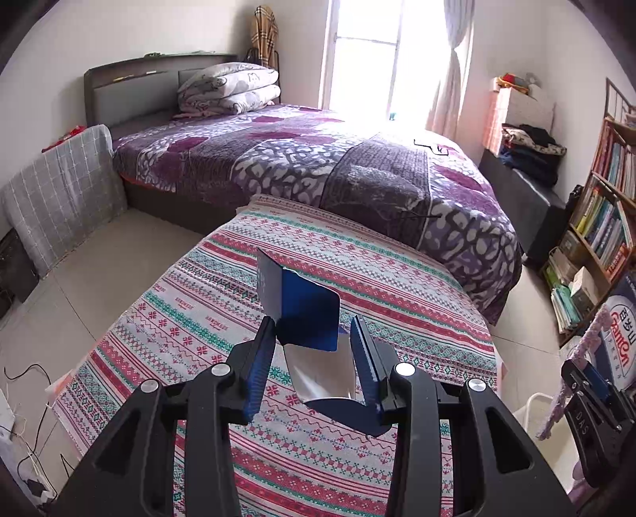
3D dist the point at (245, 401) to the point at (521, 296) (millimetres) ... 1196
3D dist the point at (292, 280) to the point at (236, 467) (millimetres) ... 243
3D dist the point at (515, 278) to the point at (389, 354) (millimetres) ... 676
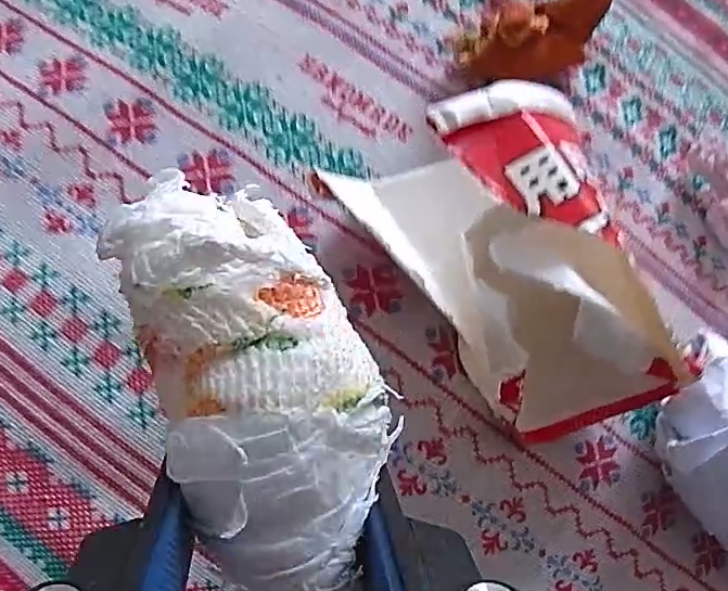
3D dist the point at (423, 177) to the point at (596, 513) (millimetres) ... 110
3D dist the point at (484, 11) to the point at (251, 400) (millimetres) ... 180
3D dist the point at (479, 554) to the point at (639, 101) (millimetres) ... 166
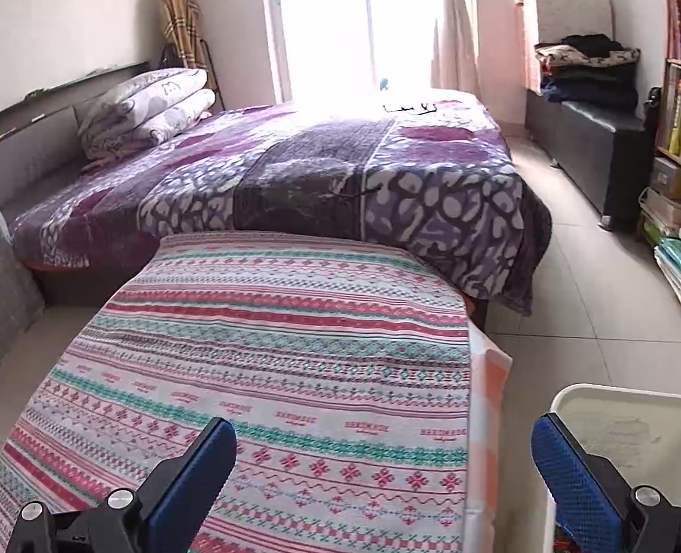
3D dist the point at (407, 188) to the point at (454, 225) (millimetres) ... 101
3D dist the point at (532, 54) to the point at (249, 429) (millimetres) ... 2190
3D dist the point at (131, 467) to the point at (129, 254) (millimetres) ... 654
